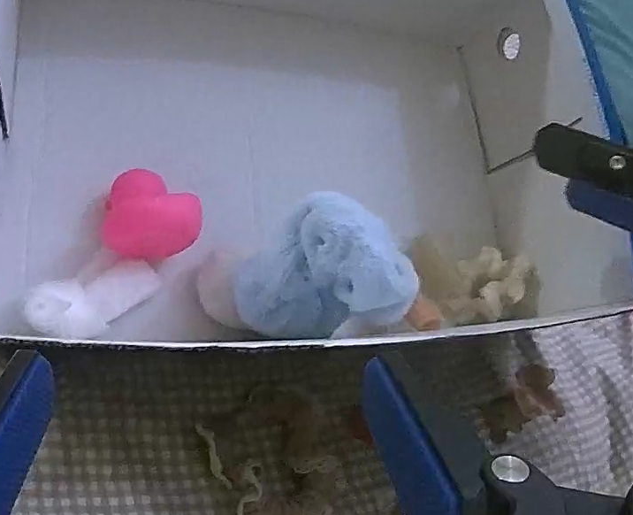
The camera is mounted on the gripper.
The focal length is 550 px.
Question: which one closer to camera, pixel (258, 242) or pixel (139, 272)?
Answer: pixel (139, 272)

Question: What's the depth of pixel (576, 299) in this frame?
Answer: 12.7 inches

Question: Please report the distance between the lens and pixel (453, 347).
Answer: 13.2 inches

Question: Depth reading at pixel (112, 330)?
Answer: 10.0 inches

Question: What's the range from the camera to pixel (152, 262)?
Answer: 10.6 inches

